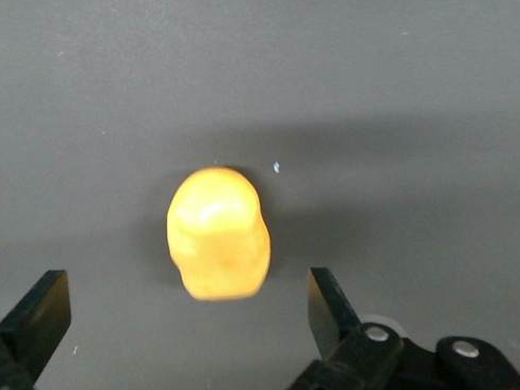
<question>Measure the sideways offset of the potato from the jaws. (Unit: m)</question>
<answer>0.011 m right.</answer>
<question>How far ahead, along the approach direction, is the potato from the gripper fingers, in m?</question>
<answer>Approx. 0.054 m.</answer>
